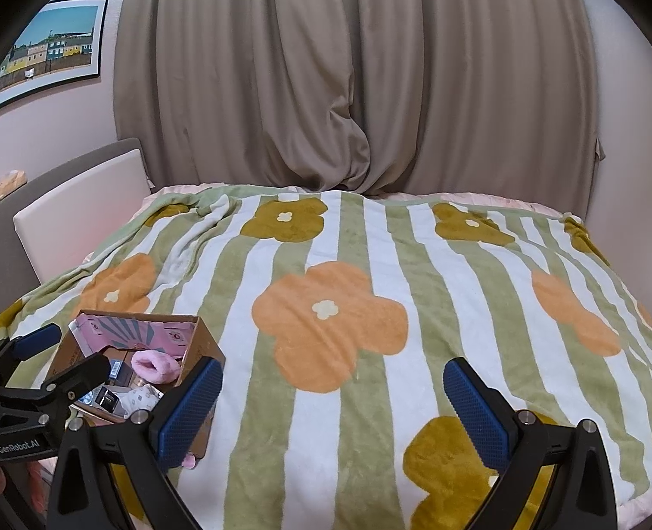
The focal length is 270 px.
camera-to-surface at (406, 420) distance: 29.0 centimetres
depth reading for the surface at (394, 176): 93.3 centimetres
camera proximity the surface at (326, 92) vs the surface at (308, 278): the surface at (308, 278)
